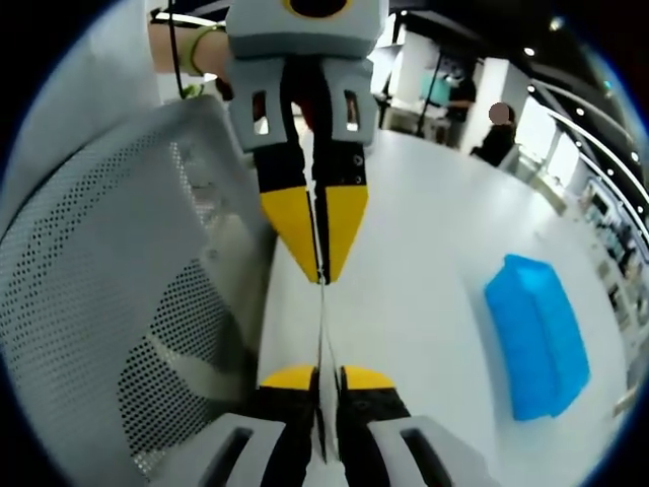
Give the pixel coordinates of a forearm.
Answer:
[164, 51]

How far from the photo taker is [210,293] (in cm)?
15.3

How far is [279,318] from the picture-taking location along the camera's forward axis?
154 millimetres

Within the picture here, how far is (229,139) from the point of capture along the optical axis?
0.168m

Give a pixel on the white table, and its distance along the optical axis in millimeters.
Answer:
[416, 263], 207 millimeters

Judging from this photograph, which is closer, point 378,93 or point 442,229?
point 442,229

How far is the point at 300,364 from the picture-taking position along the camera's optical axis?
0.433ft

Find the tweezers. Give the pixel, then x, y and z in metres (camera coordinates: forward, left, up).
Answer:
[322, 325], at (0.154, 0.003, -0.049)

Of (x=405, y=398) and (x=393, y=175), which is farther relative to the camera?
(x=393, y=175)

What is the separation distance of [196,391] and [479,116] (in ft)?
13.914

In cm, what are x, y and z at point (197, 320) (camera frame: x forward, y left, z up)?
(13.6, 9.8, -4.6)

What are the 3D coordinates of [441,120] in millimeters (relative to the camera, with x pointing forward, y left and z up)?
(1584, -1140, 1388)

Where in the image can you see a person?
(496,142)

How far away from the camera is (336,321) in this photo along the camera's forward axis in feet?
0.517

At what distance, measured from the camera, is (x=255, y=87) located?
75 millimetres

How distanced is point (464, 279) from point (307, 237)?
0.192 metres

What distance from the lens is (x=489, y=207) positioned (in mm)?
339

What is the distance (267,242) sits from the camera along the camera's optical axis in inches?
8.79

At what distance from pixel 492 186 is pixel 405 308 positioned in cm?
54.4

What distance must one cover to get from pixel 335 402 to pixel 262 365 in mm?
54

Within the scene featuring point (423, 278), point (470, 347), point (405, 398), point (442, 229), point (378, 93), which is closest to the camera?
point (405, 398)

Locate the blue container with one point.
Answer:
(538, 339)
